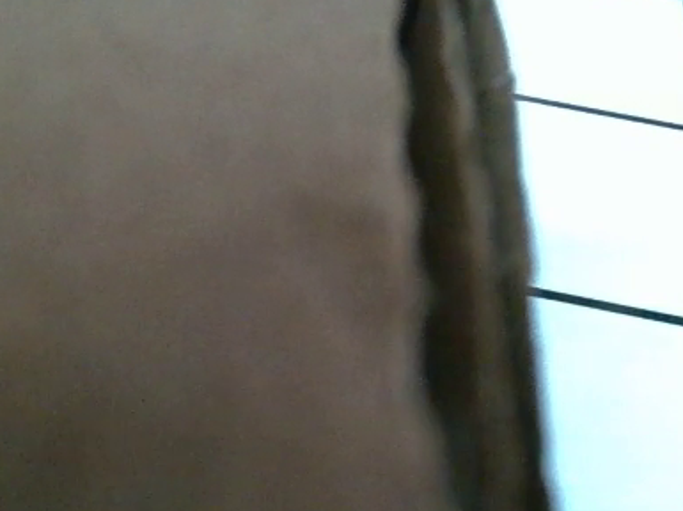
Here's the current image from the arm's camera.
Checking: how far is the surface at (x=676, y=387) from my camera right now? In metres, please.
0.216 m.

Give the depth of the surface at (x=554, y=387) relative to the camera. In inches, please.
8.3 in.

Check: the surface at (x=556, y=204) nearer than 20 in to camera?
Yes.

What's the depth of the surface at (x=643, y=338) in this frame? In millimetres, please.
227 mm.

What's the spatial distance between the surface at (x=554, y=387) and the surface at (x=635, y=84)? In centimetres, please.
16.3 cm.

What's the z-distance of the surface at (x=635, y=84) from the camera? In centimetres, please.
31.4 cm.

